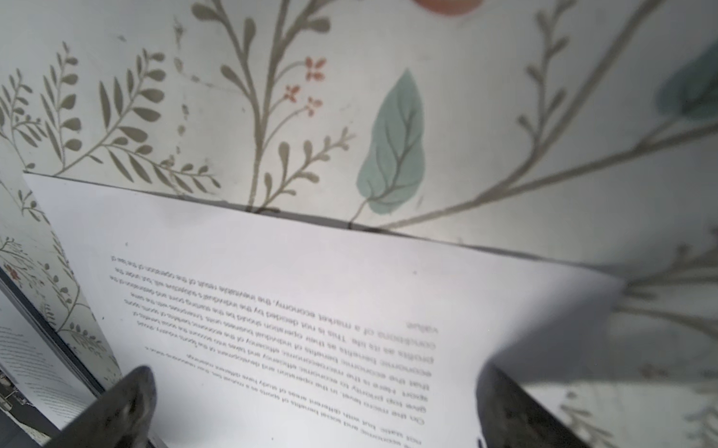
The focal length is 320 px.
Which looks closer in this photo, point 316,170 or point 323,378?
point 316,170

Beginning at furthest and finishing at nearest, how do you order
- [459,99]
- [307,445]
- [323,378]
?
[307,445] → [323,378] → [459,99]

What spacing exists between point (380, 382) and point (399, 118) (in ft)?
0.291

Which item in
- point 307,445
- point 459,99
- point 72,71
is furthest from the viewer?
point 307,445

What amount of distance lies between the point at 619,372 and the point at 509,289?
31 millimetres

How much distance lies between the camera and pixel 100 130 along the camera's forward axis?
0.311 feet

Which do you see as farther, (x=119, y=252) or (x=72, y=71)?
(x=119, y=252)

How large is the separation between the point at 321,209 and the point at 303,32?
4.0 centimetres

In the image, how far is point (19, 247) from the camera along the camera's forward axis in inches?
6.43

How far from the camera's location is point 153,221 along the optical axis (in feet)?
0.364

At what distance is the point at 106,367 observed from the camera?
21.7 centimetres

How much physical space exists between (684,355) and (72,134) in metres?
0.179

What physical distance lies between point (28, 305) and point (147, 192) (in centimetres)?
20.1

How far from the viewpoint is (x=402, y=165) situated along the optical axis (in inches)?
2.89

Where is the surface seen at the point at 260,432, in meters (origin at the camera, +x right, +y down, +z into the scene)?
(-0.055, 0.106, 0.178)

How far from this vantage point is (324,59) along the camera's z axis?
6.5 centimetres

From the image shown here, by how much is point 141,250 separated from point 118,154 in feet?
0.139

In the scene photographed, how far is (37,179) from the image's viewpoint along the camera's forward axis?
12.1cm

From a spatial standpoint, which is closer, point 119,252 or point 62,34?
point 62,34

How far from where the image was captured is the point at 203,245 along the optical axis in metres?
0.109

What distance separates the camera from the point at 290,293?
108 mm

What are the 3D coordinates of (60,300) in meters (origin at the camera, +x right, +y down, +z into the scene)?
(-0.188, 0.046, 0.183)

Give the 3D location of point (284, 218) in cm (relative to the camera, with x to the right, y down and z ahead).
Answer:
(-2.2, -0.2, 9.2)
